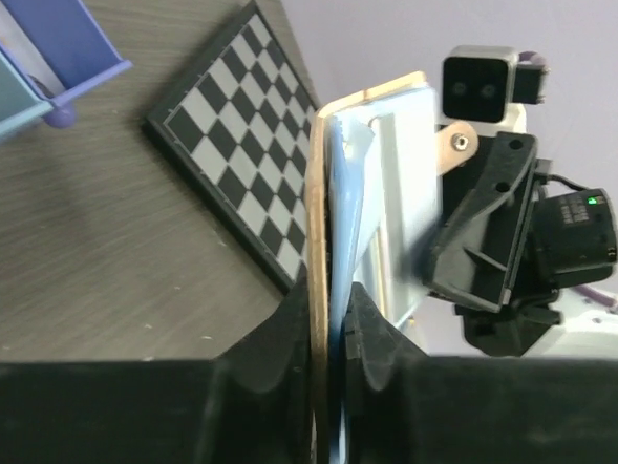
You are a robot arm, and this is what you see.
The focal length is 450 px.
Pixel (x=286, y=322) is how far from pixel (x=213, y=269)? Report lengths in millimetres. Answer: 340 millimetres.
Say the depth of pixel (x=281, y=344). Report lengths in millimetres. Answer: 89 millimetres.
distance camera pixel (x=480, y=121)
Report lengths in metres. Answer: 0.286 metres.
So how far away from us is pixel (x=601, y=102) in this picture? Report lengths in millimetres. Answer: 639 millimetres.
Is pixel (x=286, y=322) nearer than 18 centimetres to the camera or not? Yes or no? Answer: Yes.
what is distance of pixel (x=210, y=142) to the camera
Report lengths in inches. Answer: 17.5 inches.
